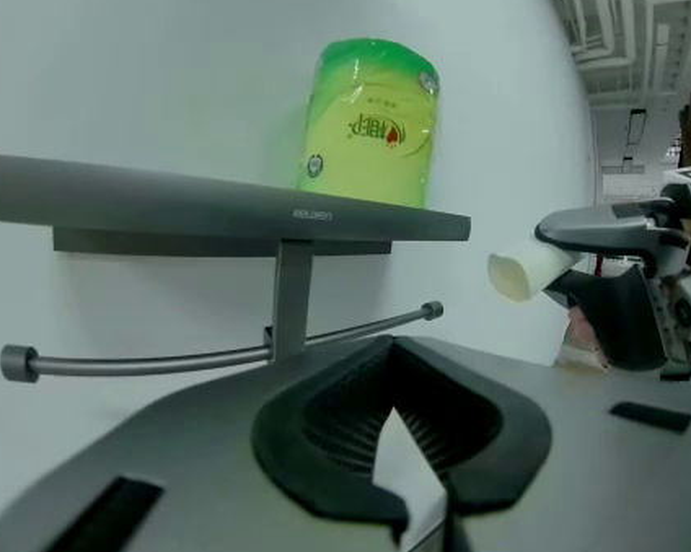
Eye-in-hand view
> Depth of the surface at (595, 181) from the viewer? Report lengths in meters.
1.524
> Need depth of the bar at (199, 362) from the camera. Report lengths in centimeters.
11.9
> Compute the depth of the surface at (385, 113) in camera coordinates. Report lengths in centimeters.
11.4
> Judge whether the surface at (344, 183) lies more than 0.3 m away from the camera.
no
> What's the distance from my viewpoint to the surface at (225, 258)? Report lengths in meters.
0.177
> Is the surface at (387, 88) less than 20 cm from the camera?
yes
